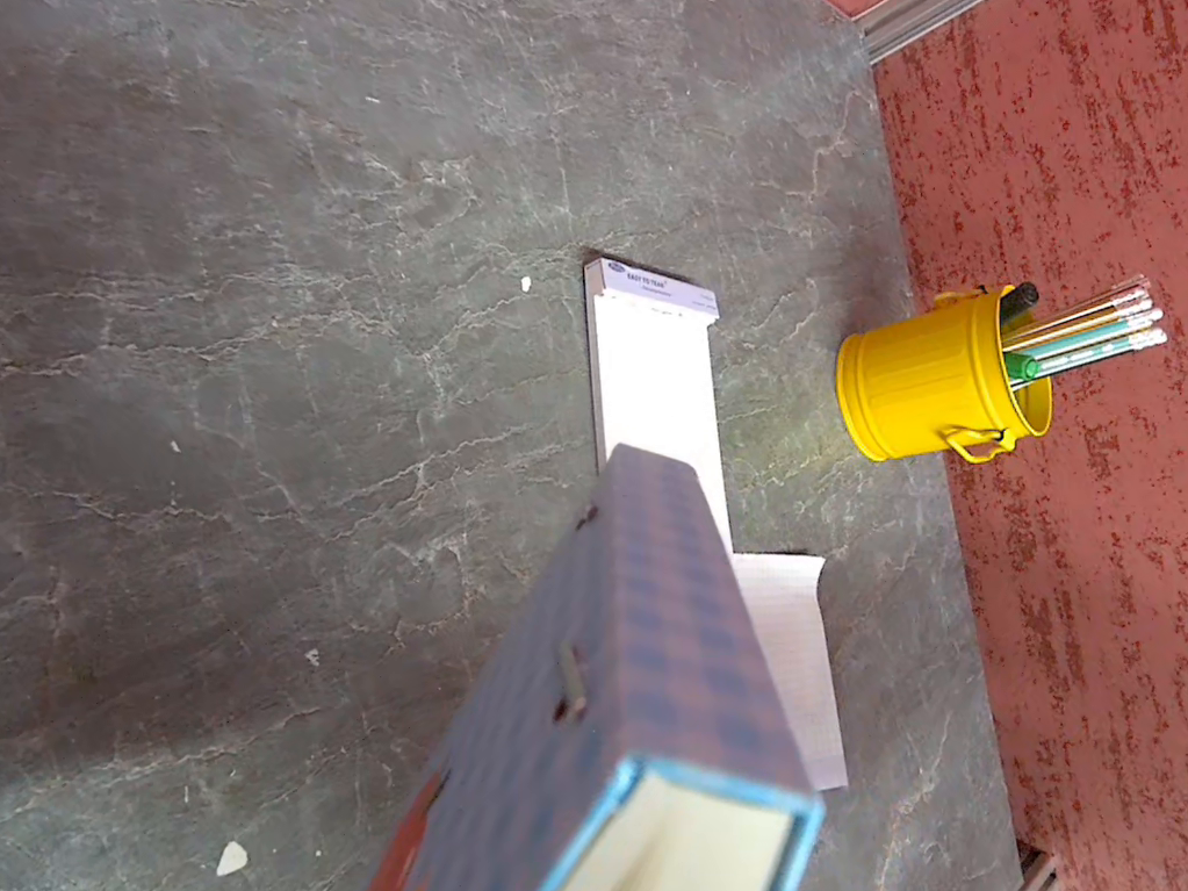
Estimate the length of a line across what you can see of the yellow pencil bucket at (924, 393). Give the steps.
True size ≈ 11.1 cm
Edge pixels: (848, 427), (1004, 362)
Size in pixels = √((1004 − 848)² + (427 − 362)²) = 169 px
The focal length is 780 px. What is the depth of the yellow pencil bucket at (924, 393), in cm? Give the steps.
Depth = focal length × true size / size in pixels = 780 × 11.1 / 169 = 51.2 cm
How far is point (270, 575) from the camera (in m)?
0.265
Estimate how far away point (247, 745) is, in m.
0.250
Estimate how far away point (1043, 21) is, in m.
0.690
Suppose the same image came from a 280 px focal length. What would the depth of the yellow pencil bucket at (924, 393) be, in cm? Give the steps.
Depth = focal length × true size / size in pixels = 280 × 11.1 / 169 = 18.4 cm
